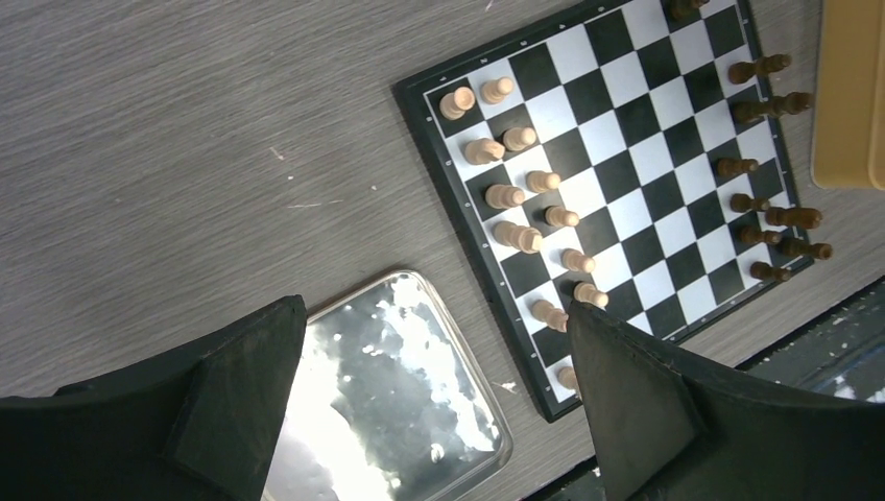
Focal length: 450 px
> Which lateral direction should the end effector move to line up with the dark pawn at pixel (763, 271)?
right
> Toward the silver tray at pixel (395, 435): must the dark pawn shift left or right in the frame?
left
> Hey, can you tell me whether the board at pixel (625, 94) is to the left of the gripper?
no
> Suppose the gripper extends 0.4 m forward. Do the fingertips end up short of the point level with the board at pixel (625, 94)?
no
> For moving the dark pawn to the board at pixel (625, 94), state the direction in the image: up or down.
up
> Is the silver tray at pixel (395, 435) down or up from the dark pawn, going by the image?
down
